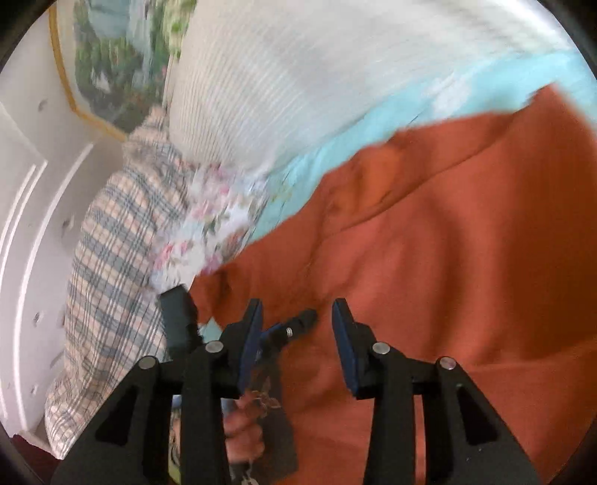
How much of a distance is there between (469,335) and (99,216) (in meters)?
0.77

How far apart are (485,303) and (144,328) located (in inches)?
25.24

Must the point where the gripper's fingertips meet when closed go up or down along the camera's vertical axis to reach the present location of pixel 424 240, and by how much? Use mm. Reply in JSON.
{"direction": "up", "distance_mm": 42}

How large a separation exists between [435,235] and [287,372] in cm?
19.9

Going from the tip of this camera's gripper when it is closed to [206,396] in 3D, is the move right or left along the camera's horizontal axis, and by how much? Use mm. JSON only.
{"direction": "left", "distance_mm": 28}

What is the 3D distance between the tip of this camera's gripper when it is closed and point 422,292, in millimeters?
102

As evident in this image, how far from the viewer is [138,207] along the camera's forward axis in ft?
1.74

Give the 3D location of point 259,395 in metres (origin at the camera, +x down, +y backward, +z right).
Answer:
(0.149, -0.195, -0.036)

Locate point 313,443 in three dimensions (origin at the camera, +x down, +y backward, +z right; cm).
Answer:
(17.6, -15.0, 1.6)

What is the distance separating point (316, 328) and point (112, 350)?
0.56 metres

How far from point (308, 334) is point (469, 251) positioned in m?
0.17

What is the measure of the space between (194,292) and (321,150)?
0.39 m

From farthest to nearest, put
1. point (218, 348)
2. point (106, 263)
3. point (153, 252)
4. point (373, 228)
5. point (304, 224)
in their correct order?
point (153, 252)
point (106, 263)
point (304, 224)
point (373, 228)
point (218, 348)

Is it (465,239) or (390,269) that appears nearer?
(465,239)

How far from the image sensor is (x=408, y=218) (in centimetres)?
20.2

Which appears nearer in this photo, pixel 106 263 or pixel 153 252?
pixel 106 263

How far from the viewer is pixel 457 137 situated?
0.18 meters

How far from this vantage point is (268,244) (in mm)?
387

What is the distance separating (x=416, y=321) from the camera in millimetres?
149

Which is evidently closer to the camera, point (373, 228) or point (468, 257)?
point (468, 257)

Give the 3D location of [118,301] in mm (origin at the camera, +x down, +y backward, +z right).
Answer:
(141, -451, -454)

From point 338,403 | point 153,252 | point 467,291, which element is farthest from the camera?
point 153,252

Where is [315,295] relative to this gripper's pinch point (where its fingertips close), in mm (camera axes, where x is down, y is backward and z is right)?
(16, -119, 21)

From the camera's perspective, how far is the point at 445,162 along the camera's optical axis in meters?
0.19

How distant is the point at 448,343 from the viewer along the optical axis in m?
0.12

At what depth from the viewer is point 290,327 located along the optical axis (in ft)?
0.72

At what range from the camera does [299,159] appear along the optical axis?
49.6 cm
